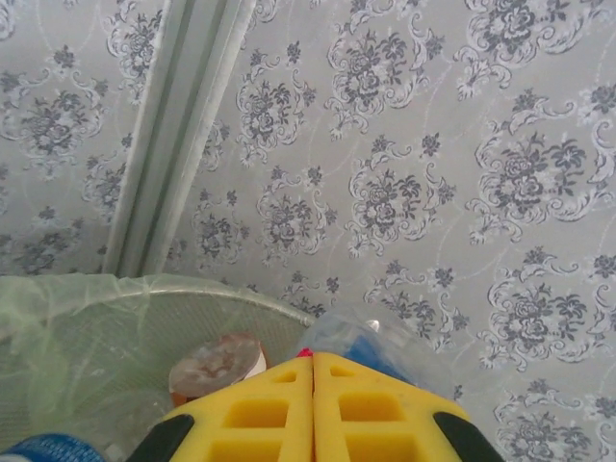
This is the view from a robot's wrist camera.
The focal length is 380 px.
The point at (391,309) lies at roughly 27.6 cm from the camera.
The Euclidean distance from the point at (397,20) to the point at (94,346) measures 24.8 cm.
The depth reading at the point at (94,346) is 19.0 cm.
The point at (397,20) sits 22.3 cm from the camera.
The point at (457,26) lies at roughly 20.7 cm from the camera.
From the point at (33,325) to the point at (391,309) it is 21.4 cm.
